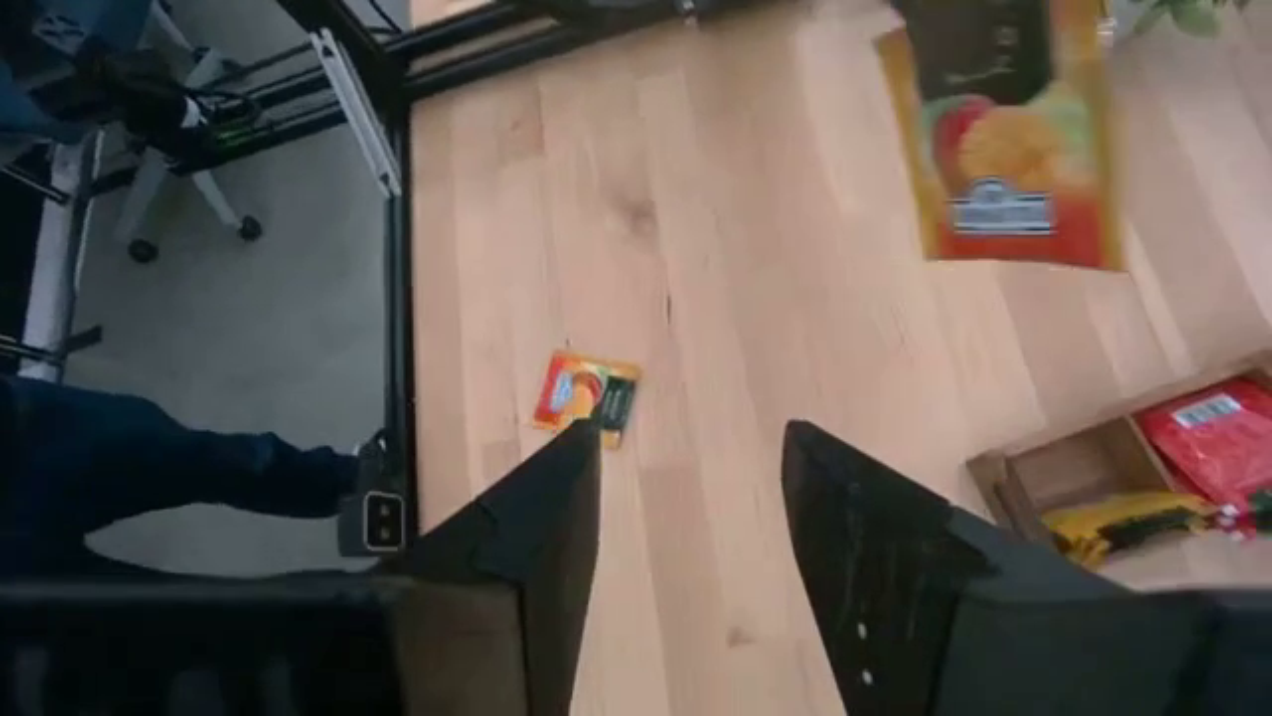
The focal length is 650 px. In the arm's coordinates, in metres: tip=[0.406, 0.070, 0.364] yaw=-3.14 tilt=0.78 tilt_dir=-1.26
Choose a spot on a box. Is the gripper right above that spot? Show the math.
Box: pixel (1088, 460)
Going straight down, the gripper lands at: (807, 574)
Error right in the picture: about 0.179 m
Error up in the picture: about 0.067 m
Picture right, in the arm's axes = (cos(yaw), sin(yaw)) = (cos(-3.14), sin(-3.14)) = (-1.000, -0.002)
Picture up, in the arm's axes = (-sin(yaw), cos(yaw)) = (0.002, -1.000)
Move = error right * picture right + error up * picture up = 0.179 * (-1.000, -0.002) + 0.067 * (0.002, -1.000) = (-0.179, -0.067) m
Goal = tip + move = (0.406, 0.070) + (-0.179, -0.067) = (0.227, 0.003) m
Distance to move = sqrt((-0.179)^2 + (-0.067)^2) = 0.191 m
Lined up (within 0.02 m)? 0.191 >= 0.02, so no
